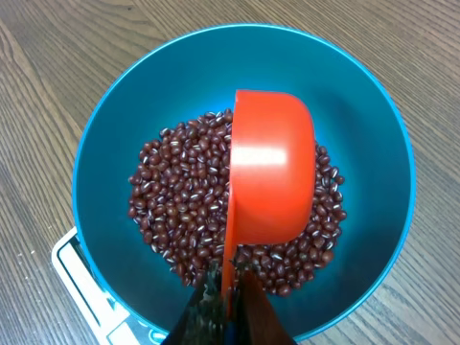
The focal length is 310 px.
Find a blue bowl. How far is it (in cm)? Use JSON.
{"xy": [180, 82], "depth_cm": 20.0}
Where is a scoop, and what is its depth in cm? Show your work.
Pixel: (272, 138)
Endpoints: (229, 191), (312, 197)
Size in pixels = sqrt((312 - 229)**2 + (197 - 191)**2) = 83 px
Physical size ~ 2.9 cm
Depth = focal length * physical size / size in pixels = 310 * 2.9 / 83 = 10.8 cm
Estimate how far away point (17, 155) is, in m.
0.281
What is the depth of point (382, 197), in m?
0.159
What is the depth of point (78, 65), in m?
0.310
